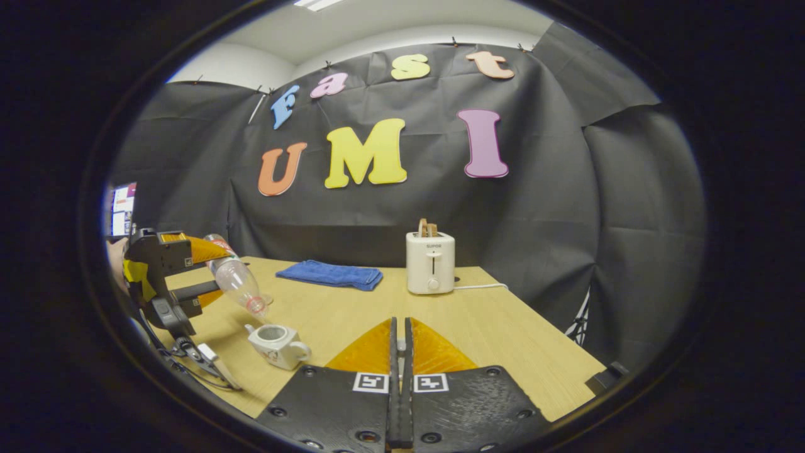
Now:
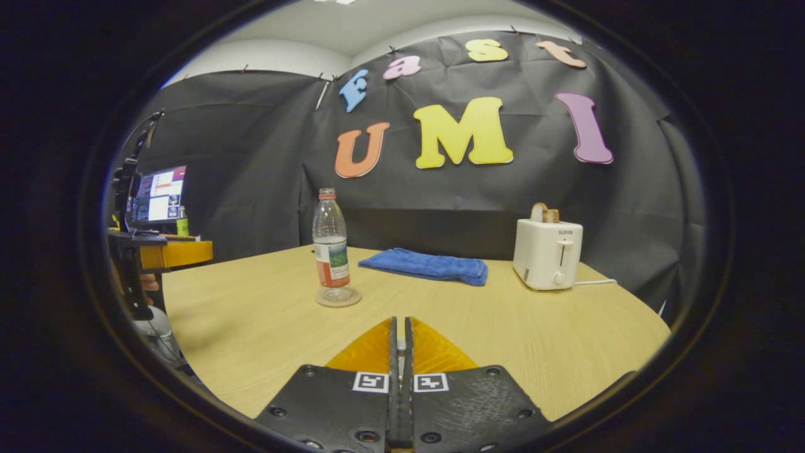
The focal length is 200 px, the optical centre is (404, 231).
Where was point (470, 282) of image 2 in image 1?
[360, 288]
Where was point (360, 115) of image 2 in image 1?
[284, 133]
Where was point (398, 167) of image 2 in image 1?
[310, 186]
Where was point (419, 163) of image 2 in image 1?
[327, 183]
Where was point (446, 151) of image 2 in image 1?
[350, 172]
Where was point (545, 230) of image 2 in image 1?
[416, 244]
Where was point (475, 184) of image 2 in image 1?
[373, 201]
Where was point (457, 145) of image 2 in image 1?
[359, 166]
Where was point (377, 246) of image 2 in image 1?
[294, 258]
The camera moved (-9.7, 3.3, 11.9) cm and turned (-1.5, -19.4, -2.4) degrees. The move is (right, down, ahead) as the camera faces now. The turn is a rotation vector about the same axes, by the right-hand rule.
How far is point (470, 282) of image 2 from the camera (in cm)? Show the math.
In image 1: (360, 288)
Lens distortion: too large to triangulate
Estimated depth ≈ 43.0 cm
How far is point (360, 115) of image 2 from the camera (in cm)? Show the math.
In image 1: (284, 133)
Lens distortion: too large to triangulate
Estimated depth ≈ 87.9 cm
